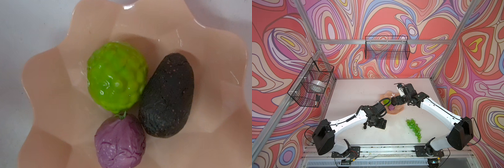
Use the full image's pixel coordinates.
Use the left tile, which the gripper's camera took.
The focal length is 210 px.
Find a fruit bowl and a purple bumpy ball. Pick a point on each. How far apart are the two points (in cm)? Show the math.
Fruit bowl: at (241, 148), depth ≈ 20.5 cm
Purple bumpy ball: at (120, 144), depth ≈ 21.1 cm
Offset across the image ≈ 11.9 cm
Depth offset = 21.1 − 20.5 = 0.6 cm
Straight-line distance = √(offset across the image² + depth offset²) = √(11.9² + 0.6²) = 11.9 cm
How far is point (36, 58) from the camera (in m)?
0.24
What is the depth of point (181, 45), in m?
0.26
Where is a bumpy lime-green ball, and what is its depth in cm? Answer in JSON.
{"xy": [116, 78], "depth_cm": 21.1}
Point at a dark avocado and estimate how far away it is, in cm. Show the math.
Position in the image: (167, 96)
Edges: (153, 136), (184, 56)
Size in the image = √((184 − 153)² + (136 − 56)²) = 86 px
Real size ≈ 8.8 cm
Distance = focal length × real size ÷ size in the image = 210 × 8.8 ÷ 86 = 21.5 cm
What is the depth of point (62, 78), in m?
0.26
